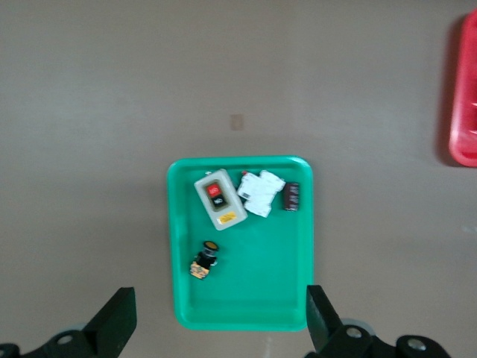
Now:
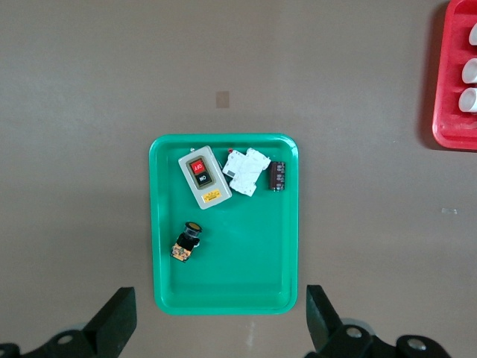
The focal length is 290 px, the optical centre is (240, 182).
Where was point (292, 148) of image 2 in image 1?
[306, 169]
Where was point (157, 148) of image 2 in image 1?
[175, 172]
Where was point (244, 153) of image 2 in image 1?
[258, 175]
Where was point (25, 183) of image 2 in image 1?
[56, 204]
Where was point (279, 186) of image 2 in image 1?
[293, 206]
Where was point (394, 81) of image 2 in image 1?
[410, 99]
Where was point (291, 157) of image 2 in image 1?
[304, 178]
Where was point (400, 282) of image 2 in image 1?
[419, 301]
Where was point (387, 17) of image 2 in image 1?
[402, 34]
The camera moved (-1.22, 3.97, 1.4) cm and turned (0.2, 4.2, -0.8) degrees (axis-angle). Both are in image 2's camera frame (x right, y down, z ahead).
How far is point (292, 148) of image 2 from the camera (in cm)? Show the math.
Same point in image 1: (306, 169)
Lens distortion: small
Without the rotation = (306, 169) rotated by (-0.2, -4.2, 0.8) degrees = (284, 171)
Parallax in y = 171 - 148 = 23 px
Pixels from centre = 171 - 182 = -11 px
Depth = (focal length * move down - pixels from centre * move ahead) / parallax = (290 * 3.97 - (-11) * 1.4) / 23 = (1151.3 - (-15.4)) / 23 = 1166.7 / 23 = 50.7 cm
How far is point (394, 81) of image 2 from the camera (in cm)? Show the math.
Same point in image 1: (410, 99)
Lens distortion: small
Without the rotation = (410, 99) rotated by (-0.2, -4.2, 0.8) degrees = (383, 105)
Parallax in y = 105 - 81 = 24 px
Pixels from centre = 105 - 182 = -77 px
Depth = (focal length * move down - pixels from centre * move ahead) / parallax = (290 * 3.97 - (-77) * 1.4) / 24 = (1151.3 - (-107.8)) / 24 = 1259.1 / 24 = 52.5 cm
